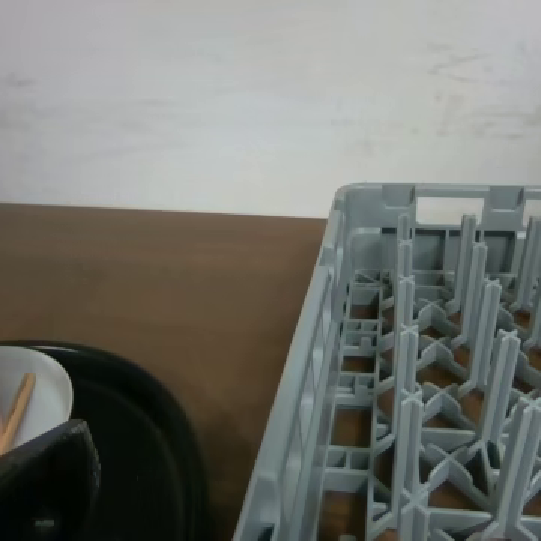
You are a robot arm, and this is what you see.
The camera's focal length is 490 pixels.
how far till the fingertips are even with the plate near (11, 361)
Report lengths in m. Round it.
0.23 metres

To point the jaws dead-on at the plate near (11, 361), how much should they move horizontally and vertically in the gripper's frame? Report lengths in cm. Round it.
24 centimetres to the left, 14 centimetres down

